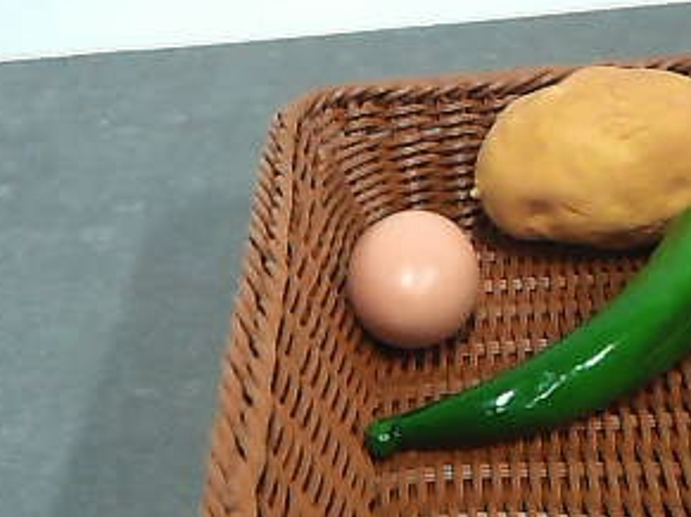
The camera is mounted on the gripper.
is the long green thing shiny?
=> yes, you can see light reflecting off it.
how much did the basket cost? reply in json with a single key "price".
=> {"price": "can't tell from the photo"}
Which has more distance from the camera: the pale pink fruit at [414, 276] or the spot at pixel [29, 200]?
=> Of the spot at pixel [29, 200] and the pale pink fruit at [414, 276], the camera is farther from the spot at pixel [29, 200].
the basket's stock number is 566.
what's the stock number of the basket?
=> it's 566
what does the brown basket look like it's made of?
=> it looks like woven wicker or a plastic version of it.
